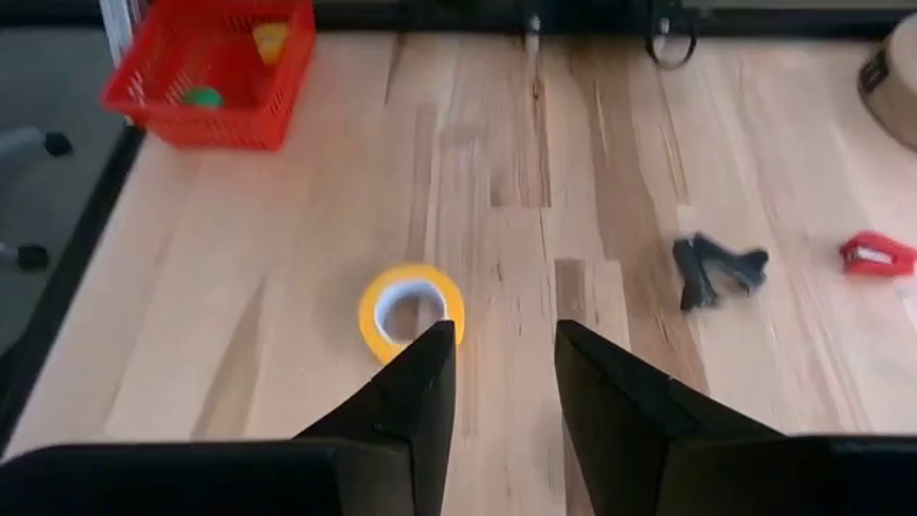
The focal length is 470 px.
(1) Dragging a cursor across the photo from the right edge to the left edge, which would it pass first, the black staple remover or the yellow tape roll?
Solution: The black staple remover
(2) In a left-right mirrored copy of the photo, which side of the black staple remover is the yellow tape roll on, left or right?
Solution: Right
